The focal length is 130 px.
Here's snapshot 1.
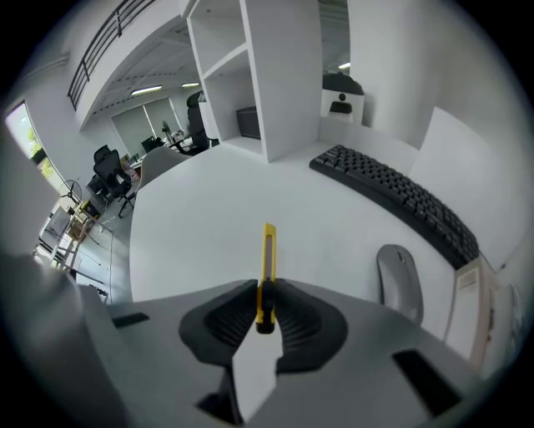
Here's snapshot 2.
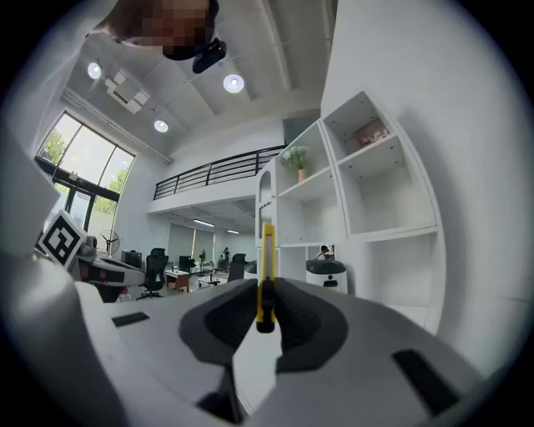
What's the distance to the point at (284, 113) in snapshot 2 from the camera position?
The camera is 310.8 centimetres from the point at (284, 113) in snapshot 2.
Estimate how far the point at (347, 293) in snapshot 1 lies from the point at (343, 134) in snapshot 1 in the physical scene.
I'd say 38.4 centimetres.
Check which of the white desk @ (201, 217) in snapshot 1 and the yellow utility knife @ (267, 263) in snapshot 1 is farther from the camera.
My answer is the white desk.
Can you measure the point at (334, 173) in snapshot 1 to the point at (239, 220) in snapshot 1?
Close to 19.4 centimetres.
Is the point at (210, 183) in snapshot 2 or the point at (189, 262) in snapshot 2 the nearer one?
It looks like the point at (210, 183) in snapshot 2 is nearer.
